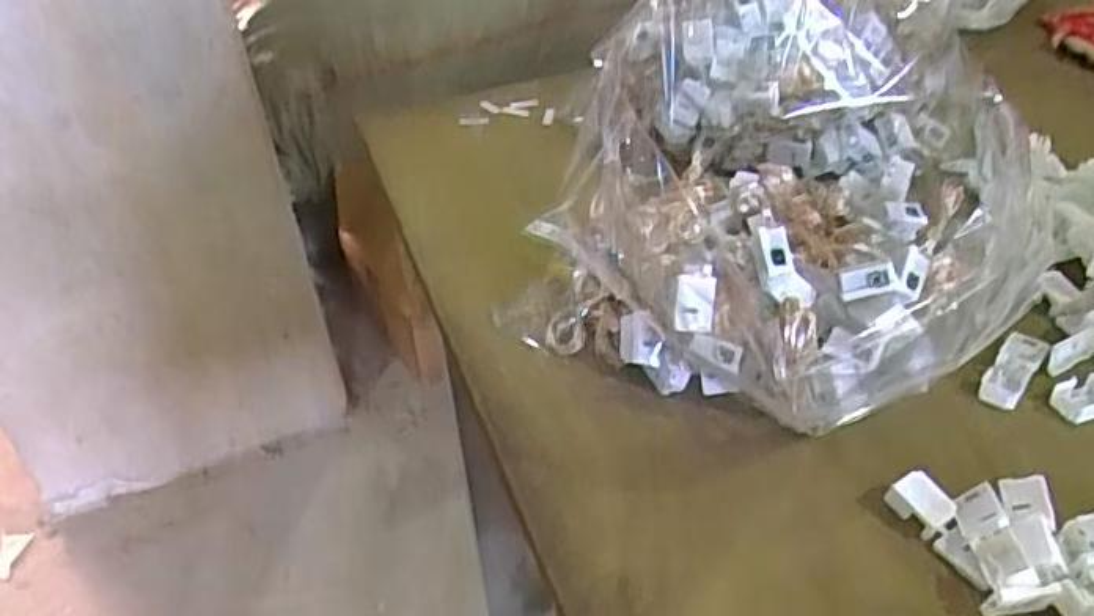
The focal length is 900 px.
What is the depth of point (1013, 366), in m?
0.45
